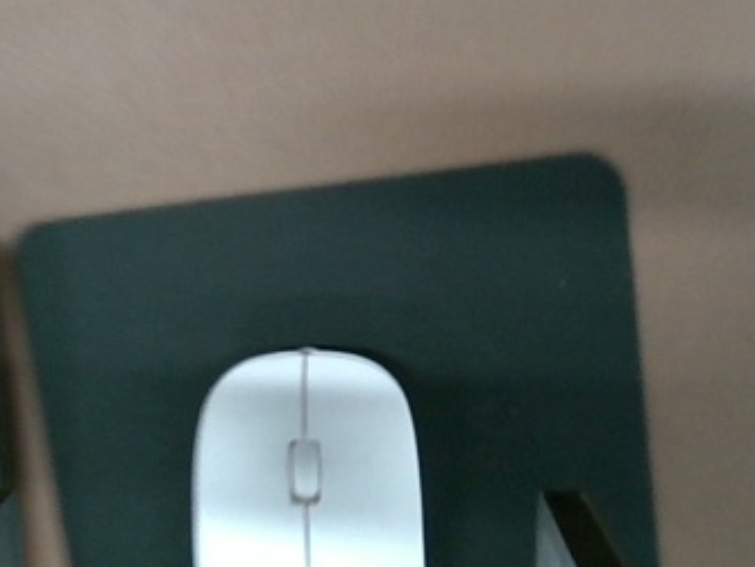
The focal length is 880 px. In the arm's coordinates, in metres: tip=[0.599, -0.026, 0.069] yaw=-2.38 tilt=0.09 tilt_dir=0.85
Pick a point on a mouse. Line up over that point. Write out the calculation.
Mouse: pixel (304, 468)
Where the gripper would land: (309, 440)
Error right in the image ≈ -0.002 m
Error up in the image ≈ -0.006 m
Image right, in the arm's axes = (cos(yaw), sin(yaw)) = (cos(-2.38), sin(-2.38)) = (-0.724, -0.690)
Image up, in the arm's axes = (-sin(yaw), cos(yaw)) = (0.690, -0.724)
Move = error right × image right + error up × image up = -0.002 × (-0.724, -0.690) + (-0.006) × (0.690, -0.724) = (-0.003, 0.006) m
Goal = tip + move = (0.599, -0.026) + (-0.003, 0.006) = (0.596, -0.020) m
Length of the move = √((-0.003)² + 0.006²) = 0.007 m
Lined up to begin with (within 0.02 m)? 0.007 < 0.02, so yes
